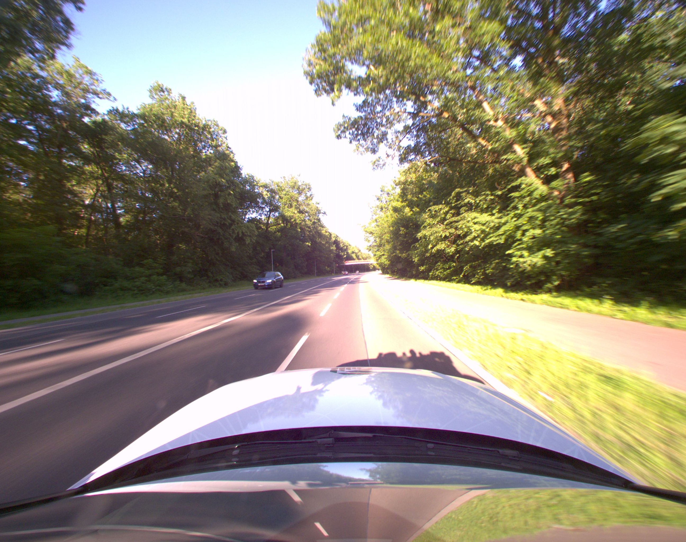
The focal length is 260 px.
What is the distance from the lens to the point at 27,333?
7065 millimetres

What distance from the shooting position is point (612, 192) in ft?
29.7

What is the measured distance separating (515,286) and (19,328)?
1883cm

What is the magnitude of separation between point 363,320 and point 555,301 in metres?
7.04

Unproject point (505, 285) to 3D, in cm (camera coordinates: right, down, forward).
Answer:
(872, 89, 1421)

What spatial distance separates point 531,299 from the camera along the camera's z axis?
10.3 m

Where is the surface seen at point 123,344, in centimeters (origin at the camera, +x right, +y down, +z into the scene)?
(-497, 164, 569)

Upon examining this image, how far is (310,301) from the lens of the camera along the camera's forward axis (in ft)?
43.4

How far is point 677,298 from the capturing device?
6.88 meters

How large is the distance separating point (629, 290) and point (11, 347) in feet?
53.3

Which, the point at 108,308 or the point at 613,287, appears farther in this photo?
the point at 108,308

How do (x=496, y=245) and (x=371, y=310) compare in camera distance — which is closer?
(x=371, y=310)

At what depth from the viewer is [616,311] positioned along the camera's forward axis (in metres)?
7.14

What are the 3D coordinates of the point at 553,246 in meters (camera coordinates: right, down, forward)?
(7.89, -0.87, 9.84)

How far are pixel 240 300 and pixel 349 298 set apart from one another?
19.7 ft

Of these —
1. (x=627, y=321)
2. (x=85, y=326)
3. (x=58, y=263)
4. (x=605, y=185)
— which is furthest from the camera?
(x=58, y=263)

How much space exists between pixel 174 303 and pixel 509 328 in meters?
15.0

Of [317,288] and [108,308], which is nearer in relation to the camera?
[108,308]

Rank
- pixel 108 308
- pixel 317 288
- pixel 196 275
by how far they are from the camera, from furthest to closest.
pixel 196 275 > pixel 317 288 > pixel 108 308

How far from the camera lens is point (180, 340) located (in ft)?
19.6

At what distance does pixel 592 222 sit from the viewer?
11.1m

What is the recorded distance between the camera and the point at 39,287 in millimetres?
12147

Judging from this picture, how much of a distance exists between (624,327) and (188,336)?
10198mm
